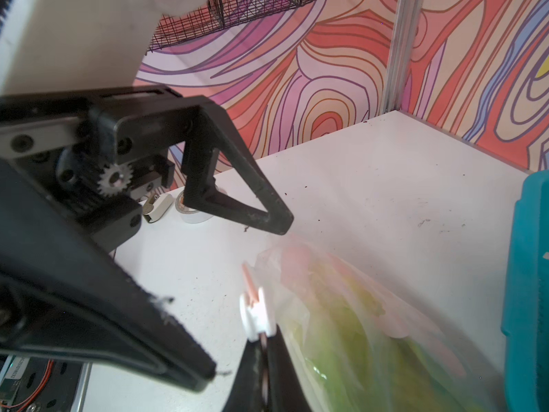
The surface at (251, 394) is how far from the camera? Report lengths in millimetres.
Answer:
About 61 mm
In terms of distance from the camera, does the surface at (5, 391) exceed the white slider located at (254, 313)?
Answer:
Yes
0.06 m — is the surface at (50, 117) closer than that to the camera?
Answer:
No
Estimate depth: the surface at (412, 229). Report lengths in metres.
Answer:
About 0.360 m
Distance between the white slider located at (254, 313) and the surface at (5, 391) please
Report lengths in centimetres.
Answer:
About 38.8 cm
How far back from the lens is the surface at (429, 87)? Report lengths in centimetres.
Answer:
About 55.8 cm
